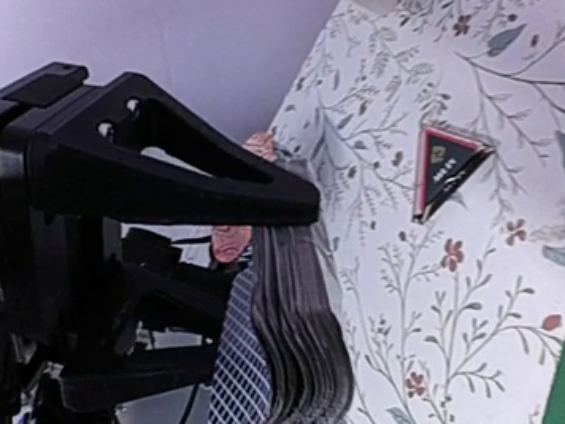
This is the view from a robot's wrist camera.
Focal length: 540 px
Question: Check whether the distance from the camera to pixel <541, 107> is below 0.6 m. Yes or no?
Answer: Yes

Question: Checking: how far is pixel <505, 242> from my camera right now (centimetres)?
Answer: About 26 cm

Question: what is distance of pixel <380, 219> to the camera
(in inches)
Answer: About 15 in

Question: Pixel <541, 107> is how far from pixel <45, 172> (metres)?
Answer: About 0.24 m

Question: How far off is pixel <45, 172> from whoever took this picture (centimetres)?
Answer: About 13 cm

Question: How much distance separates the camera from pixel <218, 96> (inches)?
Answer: About 26 in

